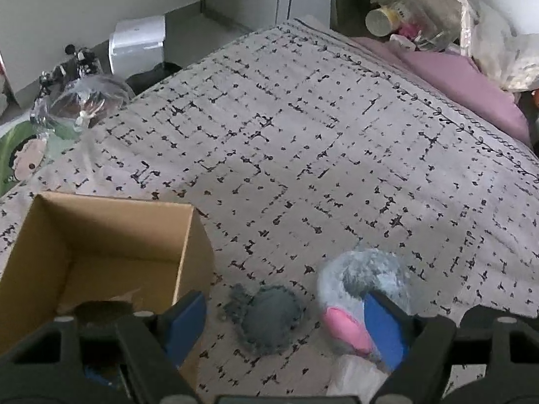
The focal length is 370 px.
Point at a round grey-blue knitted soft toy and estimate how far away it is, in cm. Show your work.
Pixel: (264, 319)
Edges: (229, 301), (291, 331)
Span in the image = √((291 - 229)² + (331 - 301)²) = 69 px
True span ≈ 6.1 cm
Distance from the camera = focal length × true span / span in the image = 370 × 6.1 / 69 = 32.7 cm
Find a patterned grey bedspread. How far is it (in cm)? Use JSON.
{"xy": [308, 150], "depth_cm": 43.6}
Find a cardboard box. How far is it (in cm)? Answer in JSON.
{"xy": [78, 248], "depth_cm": 32.1}
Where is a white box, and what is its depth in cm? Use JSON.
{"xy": [138, 41], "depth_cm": 109.4}
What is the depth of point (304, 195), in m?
0.401
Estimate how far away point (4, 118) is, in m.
1.007
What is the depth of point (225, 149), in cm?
42.8
